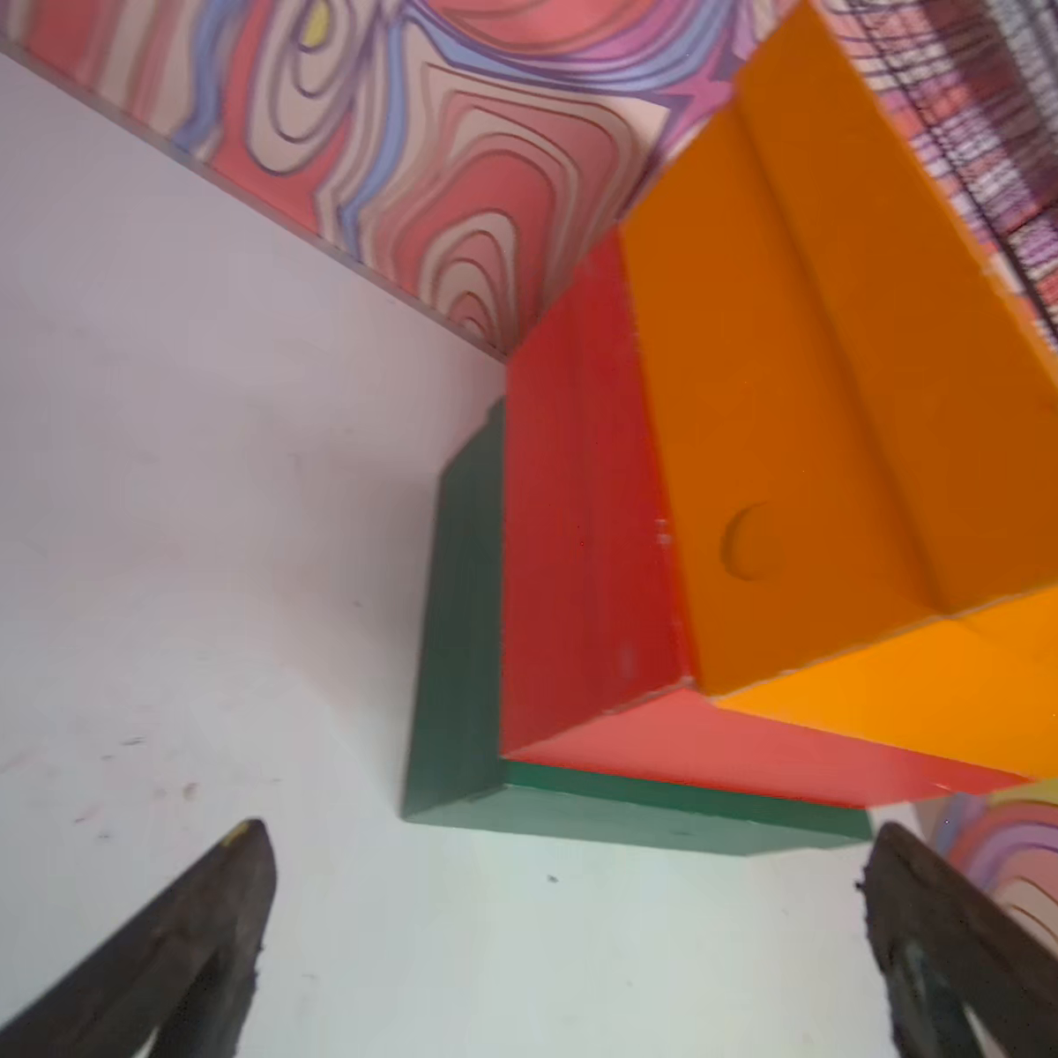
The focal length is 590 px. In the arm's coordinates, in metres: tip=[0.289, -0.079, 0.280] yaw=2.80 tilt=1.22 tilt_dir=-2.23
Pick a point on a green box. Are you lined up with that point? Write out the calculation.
Green box: pixel (464, 787)
Where the gripper would land, going straight down: (169, 941)
Error right in the image ≈ 0.096 m
Error up in the image ≈ 0.059 m
Image right, in the arm's axes = (cos(yaw), sin(yaw)) = (cos(2.80), sin(2.80)) = (-0.942, 0.335)
Image up, in the arm's axes = (-sin(yaw), cos(yaw)) = (-0.335, -0.942)
Move = error right × image right + error up × image up = 0.096 × (-0.942, 0.335) + 0.059 × (-0.335, -0.942) = (-0.110, -0.023) m
Target = tip + move = (0.289, -0.079) + (-0.110, -0.023) = (0.179, -0.102) m
Length of the move = √((-0.110)² + (-0.023)²) = 0.112 m
Lined up (within 0.02 m)? 0.112 ≥ 0.02, so no
